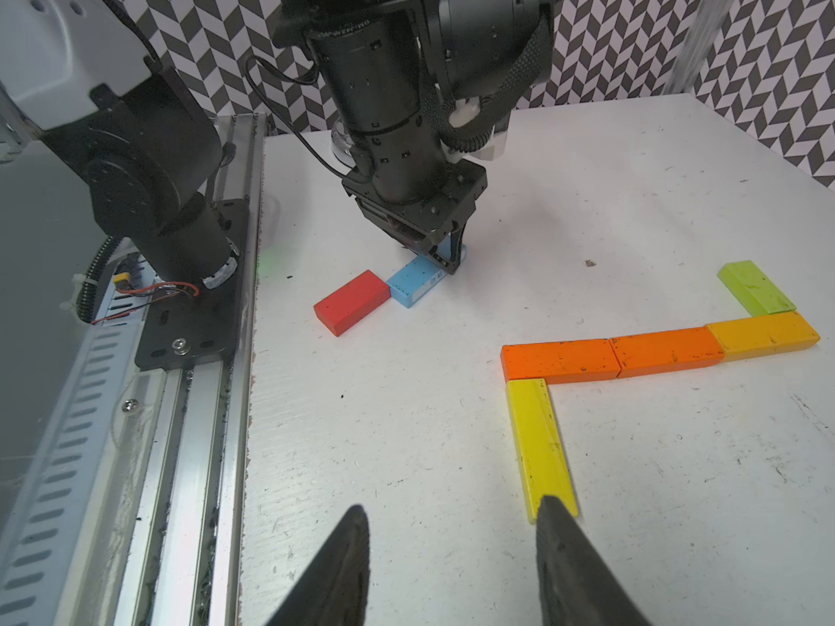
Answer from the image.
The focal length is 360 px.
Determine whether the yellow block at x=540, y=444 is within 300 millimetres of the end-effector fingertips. Yes
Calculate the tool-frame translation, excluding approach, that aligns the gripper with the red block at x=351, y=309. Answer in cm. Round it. Move 7 centimetres left and 5 centimetres down.
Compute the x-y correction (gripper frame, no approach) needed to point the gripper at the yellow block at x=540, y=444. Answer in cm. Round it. Move 7 centimetres right and 9 centimetres down.
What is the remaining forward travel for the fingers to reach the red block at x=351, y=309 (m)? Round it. That'd be 0.22 metres.
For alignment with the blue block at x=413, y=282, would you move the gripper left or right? left
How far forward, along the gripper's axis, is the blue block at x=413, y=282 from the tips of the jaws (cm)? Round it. 25 centimetres ahead.
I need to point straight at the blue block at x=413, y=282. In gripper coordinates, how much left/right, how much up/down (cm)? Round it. You'd move 2 centimetres left and 4 centimetres down.
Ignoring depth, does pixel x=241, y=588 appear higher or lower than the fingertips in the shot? In the shot, pixel x=241, y=588 appears lower than the fingertips.
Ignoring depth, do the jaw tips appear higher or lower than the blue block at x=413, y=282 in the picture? In the picture, the jaw tips appear lower than the blue block at x=413, y=282.
